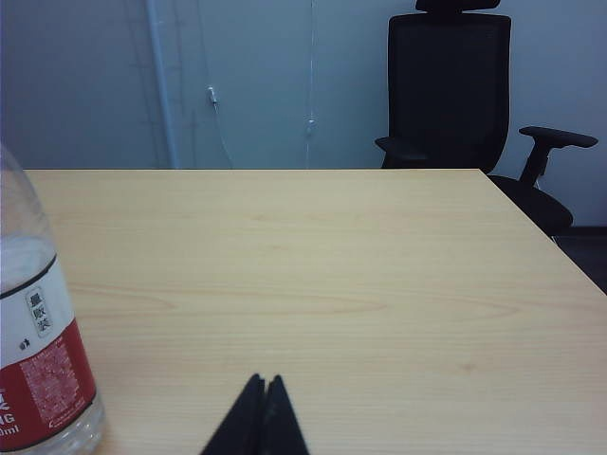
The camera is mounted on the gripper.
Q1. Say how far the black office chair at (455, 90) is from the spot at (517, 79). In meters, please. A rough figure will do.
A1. about 0.48 meters

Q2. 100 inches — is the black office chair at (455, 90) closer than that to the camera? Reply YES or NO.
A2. YES

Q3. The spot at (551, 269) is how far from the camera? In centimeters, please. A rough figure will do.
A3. about 44 centimeters

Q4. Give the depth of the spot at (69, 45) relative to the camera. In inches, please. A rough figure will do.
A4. about 69 inches

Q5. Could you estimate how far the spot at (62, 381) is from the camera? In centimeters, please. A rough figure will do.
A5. about 22 centimeters

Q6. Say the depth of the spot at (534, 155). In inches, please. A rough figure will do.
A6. about 59 inches

